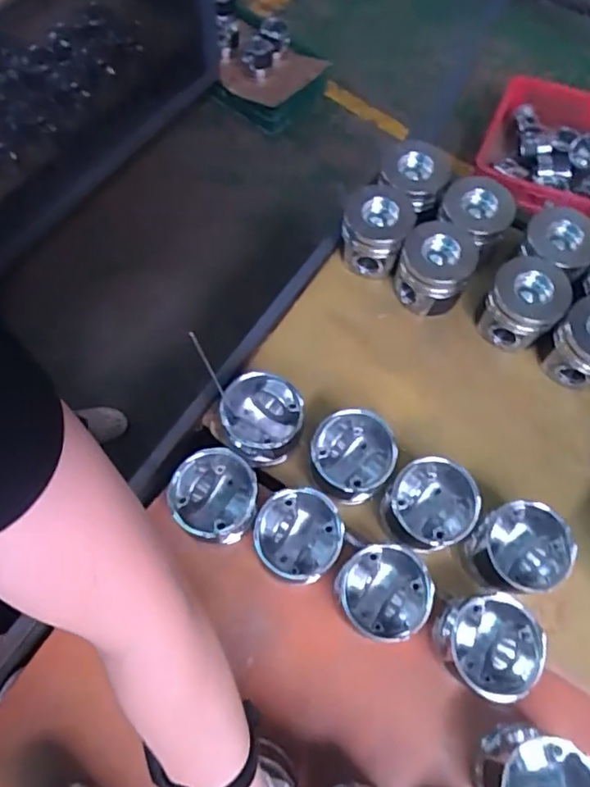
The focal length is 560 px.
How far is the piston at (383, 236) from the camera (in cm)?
79.2
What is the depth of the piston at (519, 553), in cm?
63.8
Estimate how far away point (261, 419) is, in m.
0.632
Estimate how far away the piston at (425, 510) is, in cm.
63.8
